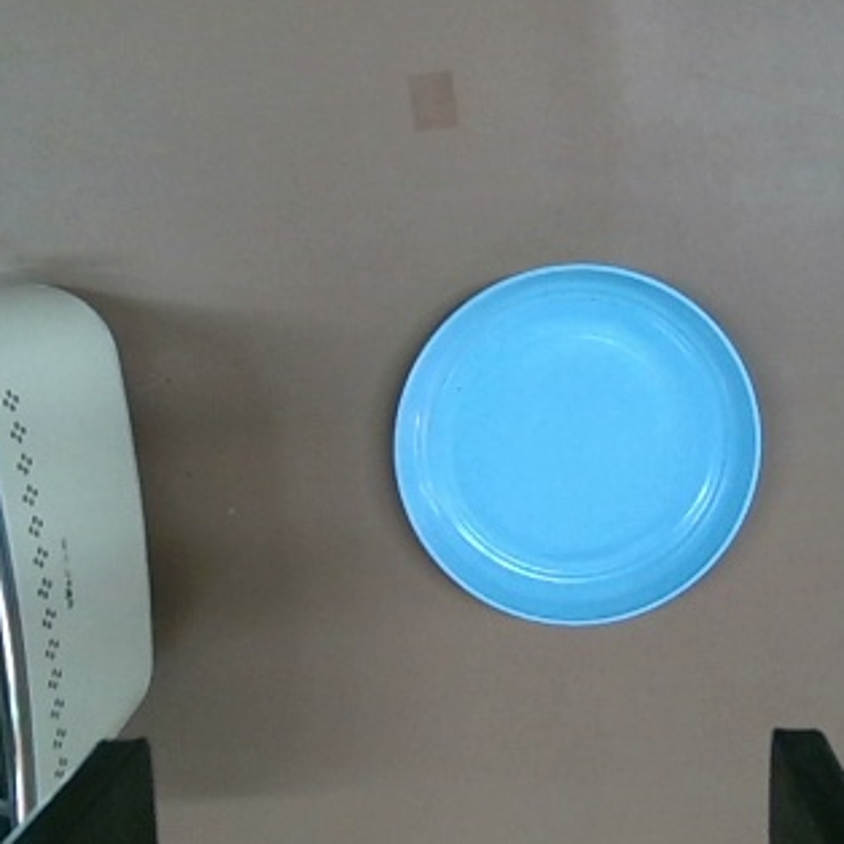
distance from camera to the blue plate? 22.8 inches
Am I right that the blue plate is wider than 20 inches? (Y/N) N
